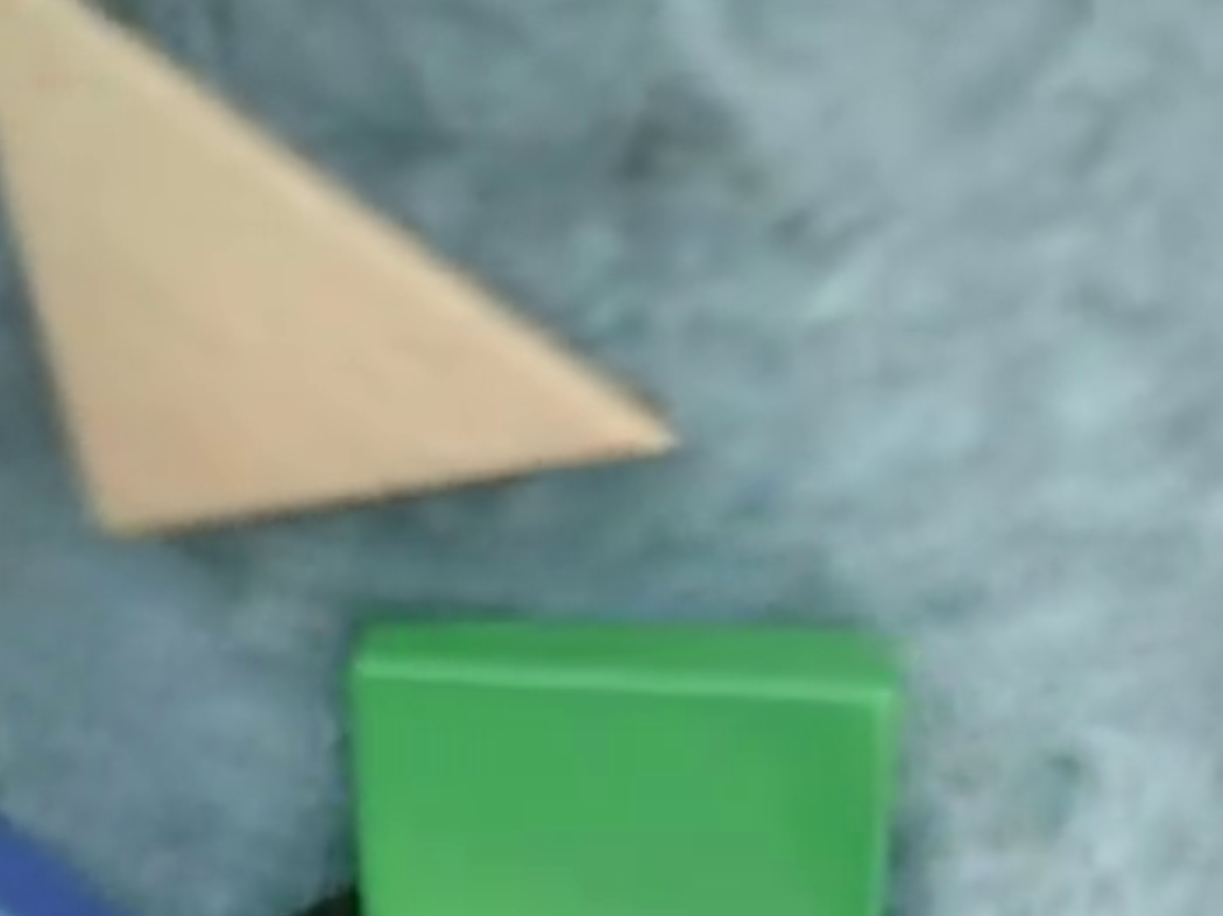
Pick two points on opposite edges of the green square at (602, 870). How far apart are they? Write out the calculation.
Real size ≈ 3.5 cm
Edge pixels: (357, 865), (888, 877)
Apparent size = √((888 - 357)² + (877 - 865)²) = 531 px
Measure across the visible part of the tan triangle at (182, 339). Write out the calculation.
Real size ≈ 2.3 cm
Edge pixels: (81, 480), (310, 163)
Apparent size = √((310 - 81)² + (480 - 163)²) = 391 px
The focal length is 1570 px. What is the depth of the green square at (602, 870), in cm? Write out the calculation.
Depth = focal length × real size / apparent size = 1570 × 3.5 / 531 = 10.3 cm
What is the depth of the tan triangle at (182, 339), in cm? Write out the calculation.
Depth = focal length × real size / apparent size = 1570 × 2.3 / 391 = 9.2 cm
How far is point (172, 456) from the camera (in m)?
0.09
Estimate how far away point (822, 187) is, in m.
0.09
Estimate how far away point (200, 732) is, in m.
0.11
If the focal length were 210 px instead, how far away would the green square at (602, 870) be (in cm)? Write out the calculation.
Depth = focal length × real size / apparent size = 210 × 3.5 / 531 = 1.4 cm
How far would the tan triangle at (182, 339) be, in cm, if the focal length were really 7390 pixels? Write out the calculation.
Depth = focal length × real size / apparent size = 7390 × 2.3 / 391 = 43.5 cm
